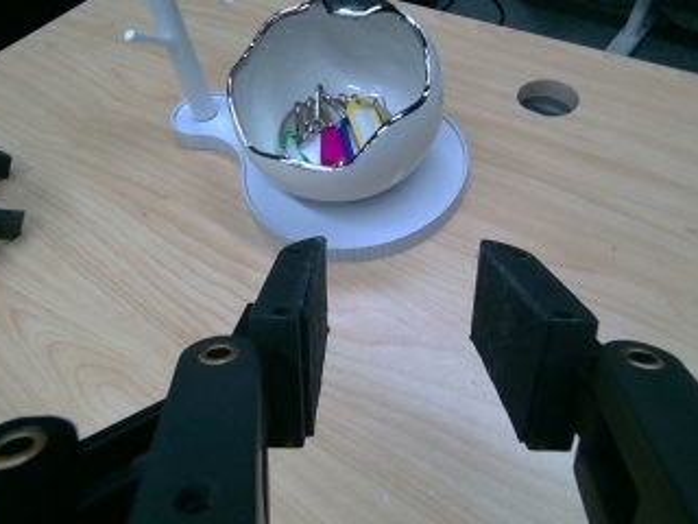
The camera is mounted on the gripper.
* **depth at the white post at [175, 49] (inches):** 13.8
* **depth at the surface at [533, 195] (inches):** 13.2
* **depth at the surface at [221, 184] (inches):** 14.8
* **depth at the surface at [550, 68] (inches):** 16.3
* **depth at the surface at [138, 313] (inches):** 12.4
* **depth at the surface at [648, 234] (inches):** 12.0
